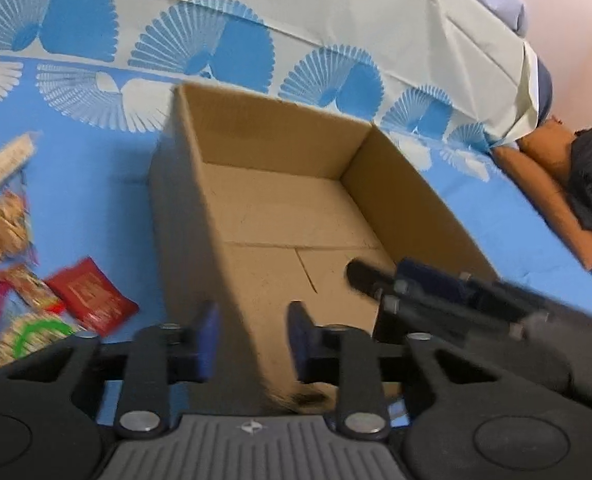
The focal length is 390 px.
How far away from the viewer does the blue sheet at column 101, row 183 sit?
395 millimetres
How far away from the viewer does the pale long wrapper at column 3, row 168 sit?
295 millimetres
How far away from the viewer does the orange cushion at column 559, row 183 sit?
1093 millimetres
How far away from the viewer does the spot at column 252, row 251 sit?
382 millimetres
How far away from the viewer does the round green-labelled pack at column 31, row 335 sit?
221 millimetres
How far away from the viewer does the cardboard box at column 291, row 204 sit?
457 millimetres
